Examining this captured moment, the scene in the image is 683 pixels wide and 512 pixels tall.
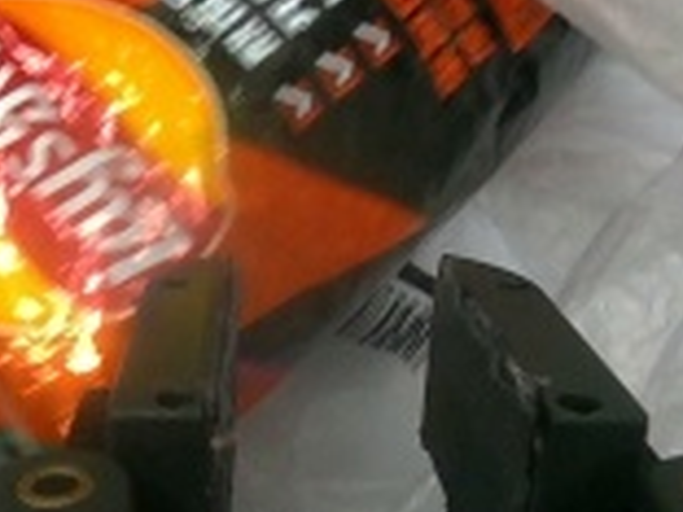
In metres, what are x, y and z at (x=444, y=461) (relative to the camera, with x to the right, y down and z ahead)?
(0.010, 0.021, 0.100)

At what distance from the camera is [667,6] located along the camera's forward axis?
0.220 metres

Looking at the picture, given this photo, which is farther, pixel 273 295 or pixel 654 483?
pixel 273 295

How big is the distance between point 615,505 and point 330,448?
0.291ft

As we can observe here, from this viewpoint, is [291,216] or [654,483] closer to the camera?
[654,483]

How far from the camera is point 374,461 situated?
162mm

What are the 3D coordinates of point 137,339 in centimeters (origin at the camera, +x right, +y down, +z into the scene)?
(-1.8, 0.7, 8.2)

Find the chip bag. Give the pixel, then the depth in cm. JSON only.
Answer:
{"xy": [37, 146], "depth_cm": 11.4}

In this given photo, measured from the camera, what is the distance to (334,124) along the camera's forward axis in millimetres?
128

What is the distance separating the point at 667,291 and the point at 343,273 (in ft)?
0.296

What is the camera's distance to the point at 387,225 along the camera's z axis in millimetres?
134

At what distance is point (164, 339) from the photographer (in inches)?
3.23

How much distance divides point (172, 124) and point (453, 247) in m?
0.081

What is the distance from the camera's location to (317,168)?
0.415 feet

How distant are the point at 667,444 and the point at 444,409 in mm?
87

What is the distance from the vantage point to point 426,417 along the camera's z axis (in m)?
0.111

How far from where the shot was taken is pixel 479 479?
0.088m
